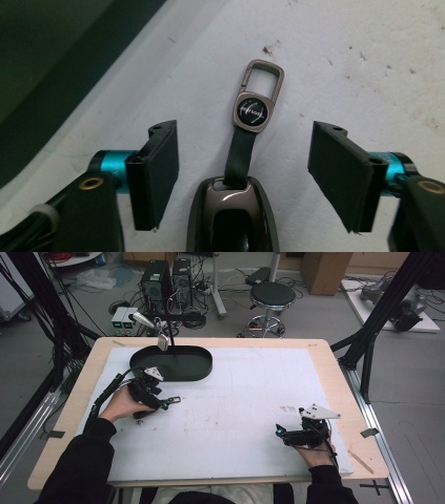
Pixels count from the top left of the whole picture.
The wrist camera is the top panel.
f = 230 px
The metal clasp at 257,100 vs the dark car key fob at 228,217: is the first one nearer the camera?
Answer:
No.
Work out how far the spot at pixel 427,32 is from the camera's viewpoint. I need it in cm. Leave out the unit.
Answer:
14.3
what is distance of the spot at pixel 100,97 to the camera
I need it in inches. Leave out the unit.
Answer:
5.1
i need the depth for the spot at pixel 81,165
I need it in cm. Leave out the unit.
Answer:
12.0
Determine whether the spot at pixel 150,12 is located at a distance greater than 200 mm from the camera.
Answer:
No.
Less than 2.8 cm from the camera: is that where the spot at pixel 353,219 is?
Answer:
No.
